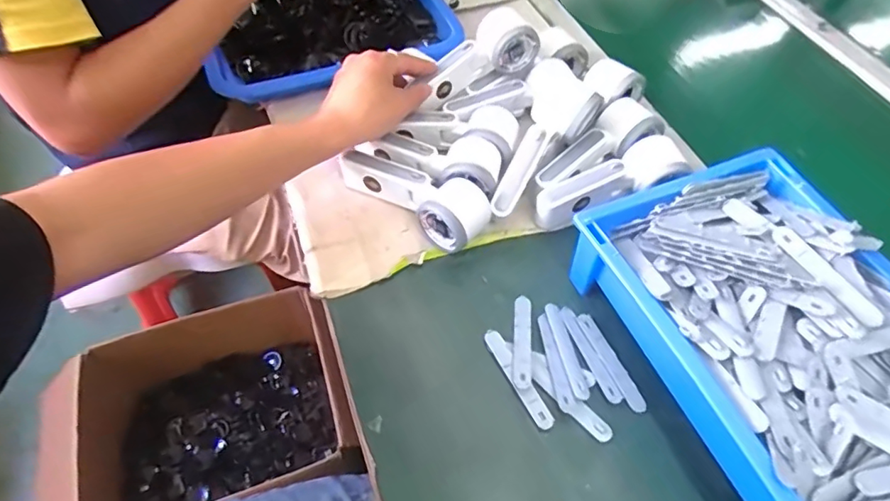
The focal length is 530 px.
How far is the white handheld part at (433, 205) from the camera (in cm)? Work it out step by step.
Edge pixels: (348, 151), (475, 236)
Real size ≈ 15.9 cm
Size in the image = √((475 − 348)² + (236 − 151)²) = 153 px
Depth = focal length × real size ÷ size in the image = 530 × 15.9 ÷ 153 = 55.1 cm
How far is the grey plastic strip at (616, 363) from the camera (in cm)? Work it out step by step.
Edge pixels: (582, 314), (643, 413)
Real size ≈ 10.3 cm
Size in the image = √((643 − 582)² + (413 − 314)²) = 116 px
Depth = focal length × real size ÷ size in the image = 530 × 10.3 ÷ 116 = 47.1 cm
